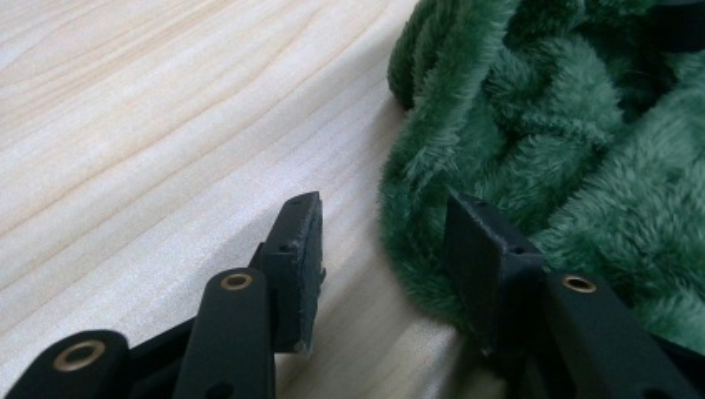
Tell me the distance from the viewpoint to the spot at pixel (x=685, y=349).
Depth: 59 millimeters.

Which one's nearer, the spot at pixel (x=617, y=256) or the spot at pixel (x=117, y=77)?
The spot at pixel (x=617, y=256), by the look of it.

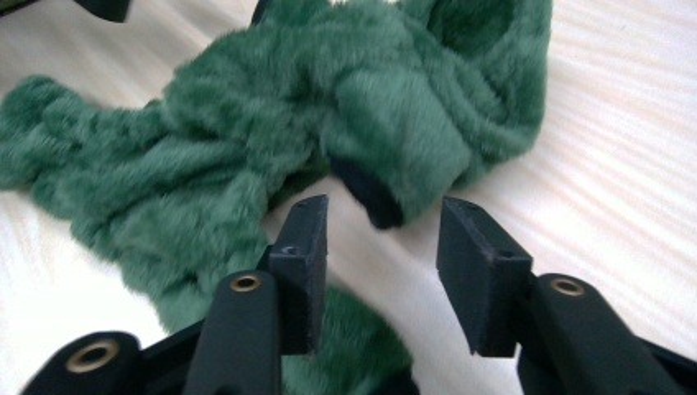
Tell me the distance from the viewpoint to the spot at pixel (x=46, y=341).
Depth: 148 millimeters.

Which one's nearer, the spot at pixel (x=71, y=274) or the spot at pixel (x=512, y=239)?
The spot at pixel (x=512, y=239), by the look of it.

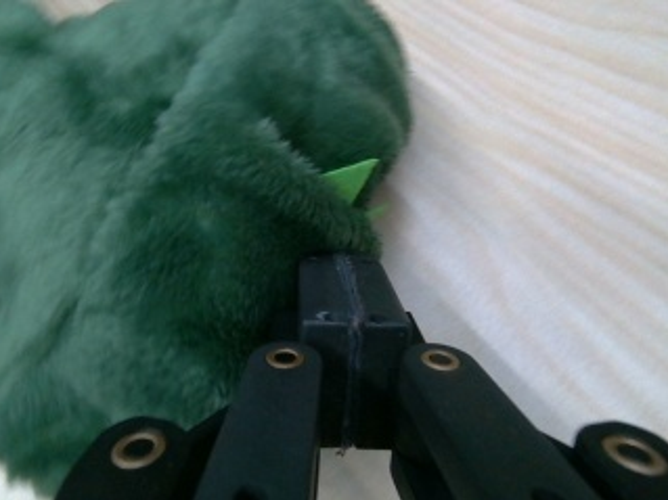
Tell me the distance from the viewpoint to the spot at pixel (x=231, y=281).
Depth: 90 millimeters.

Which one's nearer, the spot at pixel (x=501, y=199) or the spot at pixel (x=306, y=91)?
The spot at pixel (x=306, y=91), by the look of it.

